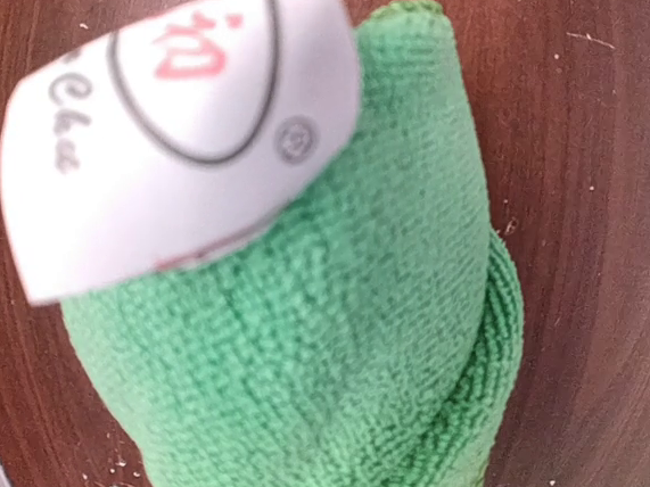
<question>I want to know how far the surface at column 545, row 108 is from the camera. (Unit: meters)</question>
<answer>The estimated depth of the surface at column 545, row 108 from the camera is 0.09 m.</answer>
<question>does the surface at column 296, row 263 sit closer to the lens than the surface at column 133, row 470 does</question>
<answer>Yes.</answer>
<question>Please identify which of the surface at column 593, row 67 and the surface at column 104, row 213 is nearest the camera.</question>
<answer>Of the surface at column 104, row 213 and the surface at column 593, row 67, the one nearer the lens is the surface at column 104, row 213.</answer>
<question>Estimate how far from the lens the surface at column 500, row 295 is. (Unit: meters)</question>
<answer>From the lens, the surface at column 500, row 295 is about 0.08 m away.</answer>
